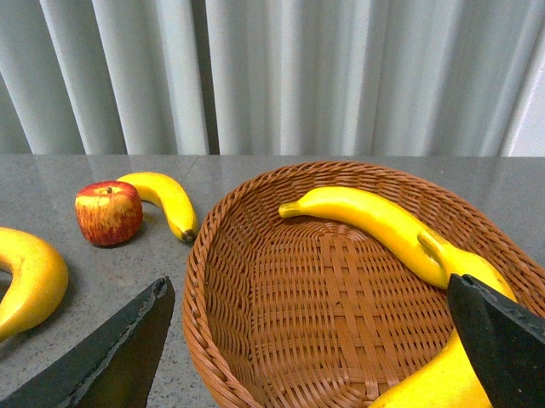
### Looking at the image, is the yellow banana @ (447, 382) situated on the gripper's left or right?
Right.

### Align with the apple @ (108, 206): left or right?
Left.

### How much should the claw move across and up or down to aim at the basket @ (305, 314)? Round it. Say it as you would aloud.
Two centimetres to the right; fourteen centimetres down.

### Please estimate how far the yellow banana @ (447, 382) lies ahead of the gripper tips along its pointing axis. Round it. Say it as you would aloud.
Three centimetres.

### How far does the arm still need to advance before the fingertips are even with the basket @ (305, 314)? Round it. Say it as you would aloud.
Twelve centimetres.

